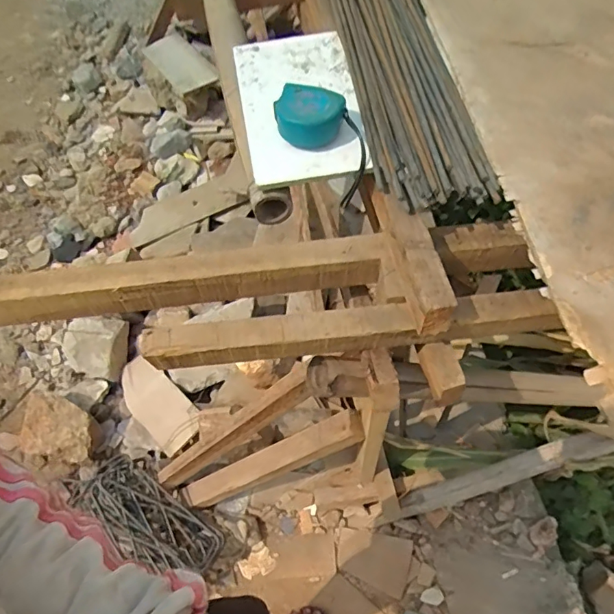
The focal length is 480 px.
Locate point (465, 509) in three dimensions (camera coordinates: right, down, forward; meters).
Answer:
(0.423, 0.540, 1.276)

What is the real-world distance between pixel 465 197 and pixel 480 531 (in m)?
1.05

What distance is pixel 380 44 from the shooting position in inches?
26.69

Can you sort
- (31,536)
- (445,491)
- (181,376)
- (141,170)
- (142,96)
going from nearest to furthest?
(31,536), (445,491), (181,376), (141,170), (142,96)

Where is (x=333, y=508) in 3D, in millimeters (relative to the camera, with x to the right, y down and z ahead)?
(71, 539, 1283)

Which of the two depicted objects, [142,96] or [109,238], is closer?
[109,238]

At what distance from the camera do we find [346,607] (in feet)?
3.94

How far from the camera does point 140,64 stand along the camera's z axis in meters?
2.24

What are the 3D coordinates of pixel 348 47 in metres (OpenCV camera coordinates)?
(0.060, -0.375, 0.691)

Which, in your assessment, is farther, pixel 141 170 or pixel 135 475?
pixel 141 170

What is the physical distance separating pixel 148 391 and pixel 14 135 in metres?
1.34

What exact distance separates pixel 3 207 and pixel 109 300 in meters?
1.69

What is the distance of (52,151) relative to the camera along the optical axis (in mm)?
2043

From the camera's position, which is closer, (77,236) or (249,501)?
(249,501)

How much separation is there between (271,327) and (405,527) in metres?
0.98

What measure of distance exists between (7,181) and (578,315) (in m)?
2.16

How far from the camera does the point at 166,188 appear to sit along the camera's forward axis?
75.29 inches

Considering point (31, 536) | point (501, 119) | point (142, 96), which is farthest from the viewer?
point (142, 96)

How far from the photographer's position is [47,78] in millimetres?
2343

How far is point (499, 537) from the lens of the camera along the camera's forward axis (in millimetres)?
1237

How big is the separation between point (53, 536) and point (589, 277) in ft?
1.68

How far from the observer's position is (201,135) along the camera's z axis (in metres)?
2.06

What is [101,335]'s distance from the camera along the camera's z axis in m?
1.44
